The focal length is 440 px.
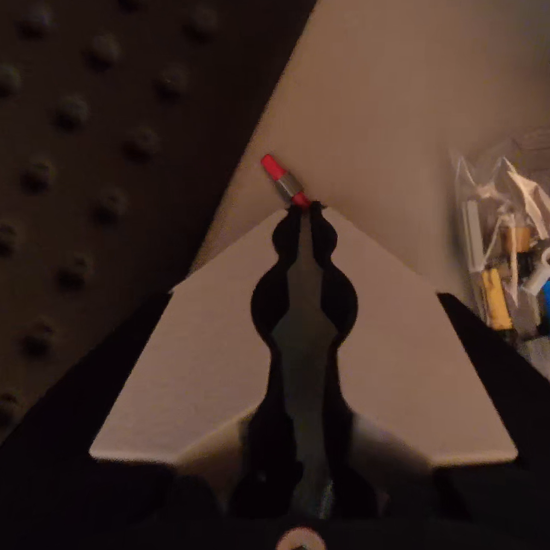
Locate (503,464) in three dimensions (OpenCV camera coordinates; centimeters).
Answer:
(3.3, 2.7, 6.2)

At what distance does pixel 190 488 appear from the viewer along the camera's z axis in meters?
0.061

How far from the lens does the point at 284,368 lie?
0.151m

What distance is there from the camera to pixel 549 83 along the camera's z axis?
0.495 ft

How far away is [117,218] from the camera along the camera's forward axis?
0.138 m

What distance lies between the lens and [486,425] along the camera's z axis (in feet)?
0.221

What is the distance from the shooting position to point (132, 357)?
82 millimetres

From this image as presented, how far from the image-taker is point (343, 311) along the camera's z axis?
0.102 meters

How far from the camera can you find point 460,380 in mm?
74

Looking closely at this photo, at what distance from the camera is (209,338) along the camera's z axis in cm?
8.5

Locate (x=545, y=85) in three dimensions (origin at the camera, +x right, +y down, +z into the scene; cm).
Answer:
(10.0, -7.0, 15.1)
